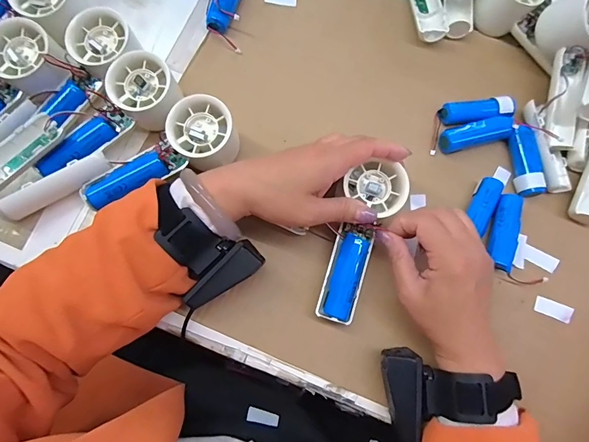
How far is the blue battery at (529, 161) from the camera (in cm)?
39.3
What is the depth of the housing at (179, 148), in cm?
35.5
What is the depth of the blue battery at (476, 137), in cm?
40.3
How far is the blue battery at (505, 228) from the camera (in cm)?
37.8
